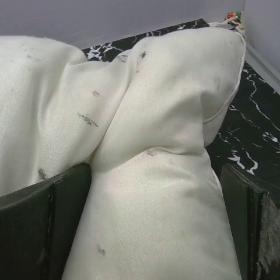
**How far would my fingertips travel in a straight line to get to the pillow at pixel 156,146?
[a] 4.9 in
[b] 1.5 in
[c] 2.7 in
[d] 0.8 in**
[d] 0.8 in

